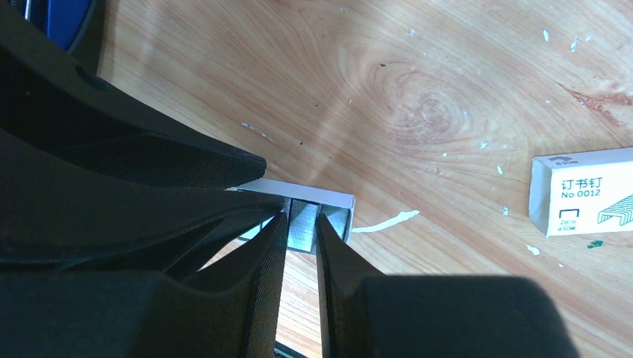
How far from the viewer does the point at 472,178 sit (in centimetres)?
14.4

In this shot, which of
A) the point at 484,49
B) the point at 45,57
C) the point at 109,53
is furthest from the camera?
the point at 109,53

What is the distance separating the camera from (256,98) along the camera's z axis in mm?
144

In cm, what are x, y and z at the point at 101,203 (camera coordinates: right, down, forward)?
(-4.2, 0.5, 6.3)

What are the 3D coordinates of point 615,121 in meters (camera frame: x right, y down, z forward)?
(0.120, -0.022, 0.126)

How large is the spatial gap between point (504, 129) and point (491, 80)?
2.1 centimetres

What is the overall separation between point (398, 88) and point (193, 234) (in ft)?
0.32

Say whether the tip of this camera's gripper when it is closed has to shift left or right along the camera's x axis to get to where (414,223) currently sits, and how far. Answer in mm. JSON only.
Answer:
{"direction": "right", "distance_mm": 55}

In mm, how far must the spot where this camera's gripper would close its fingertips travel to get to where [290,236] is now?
13

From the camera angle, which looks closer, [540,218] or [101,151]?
[101,151]

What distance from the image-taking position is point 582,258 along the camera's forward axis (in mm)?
151

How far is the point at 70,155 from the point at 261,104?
7.8cm

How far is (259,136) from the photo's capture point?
151 mm

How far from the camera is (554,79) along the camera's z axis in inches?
4.86

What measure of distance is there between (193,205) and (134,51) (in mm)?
96

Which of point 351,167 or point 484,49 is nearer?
point 484,49

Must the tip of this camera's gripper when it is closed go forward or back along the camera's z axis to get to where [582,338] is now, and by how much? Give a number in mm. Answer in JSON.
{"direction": "forward", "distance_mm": 19}

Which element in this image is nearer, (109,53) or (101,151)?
(101,151)

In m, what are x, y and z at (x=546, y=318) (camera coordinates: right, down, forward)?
(0.022, 0.014, 0.031)

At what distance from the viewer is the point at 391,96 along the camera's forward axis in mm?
135

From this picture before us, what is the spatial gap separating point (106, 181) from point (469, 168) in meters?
0.14

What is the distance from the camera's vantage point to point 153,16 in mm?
137

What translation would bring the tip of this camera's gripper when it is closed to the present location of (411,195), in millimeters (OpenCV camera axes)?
(52, -11, 2)

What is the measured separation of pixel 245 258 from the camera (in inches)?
3.56

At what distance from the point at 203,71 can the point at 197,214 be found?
0.08 metres

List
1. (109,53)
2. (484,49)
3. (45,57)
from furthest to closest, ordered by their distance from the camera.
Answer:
1. (109,53)
2. (484,49)
3. (45,57)

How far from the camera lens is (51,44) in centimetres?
7.7
